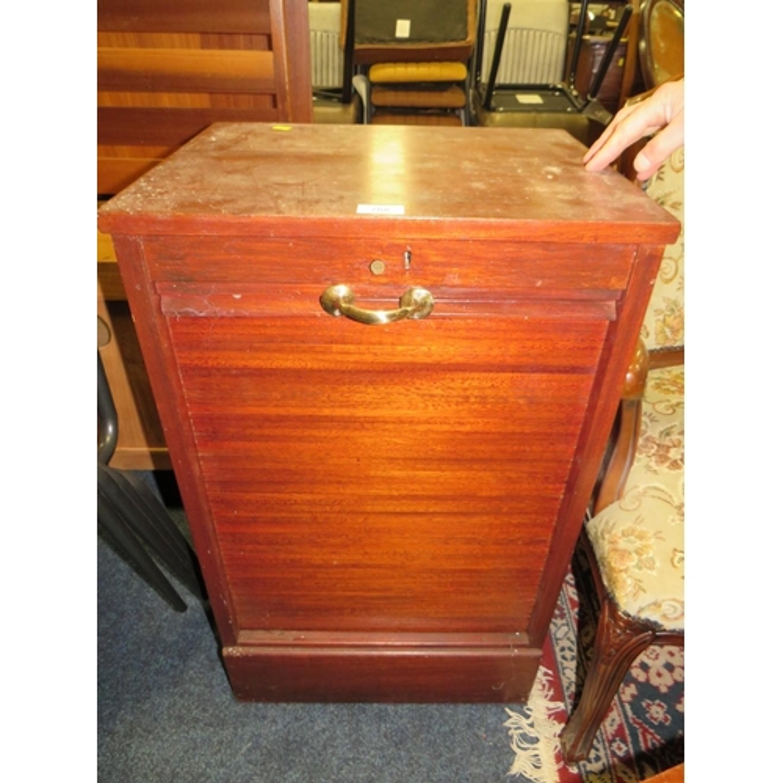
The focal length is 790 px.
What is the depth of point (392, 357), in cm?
78.9
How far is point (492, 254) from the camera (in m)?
0.725
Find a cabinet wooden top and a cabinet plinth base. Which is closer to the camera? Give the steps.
Cabinet wooden top: pixel (386, 185), depth ≈ 78.0 cm
Cabinet plinth base: pixel (382, 674), depth ≈ 106.0 cm
Depths: 78.0 < 106.0
Closer: cabinet wooden top
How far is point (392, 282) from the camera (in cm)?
73.6
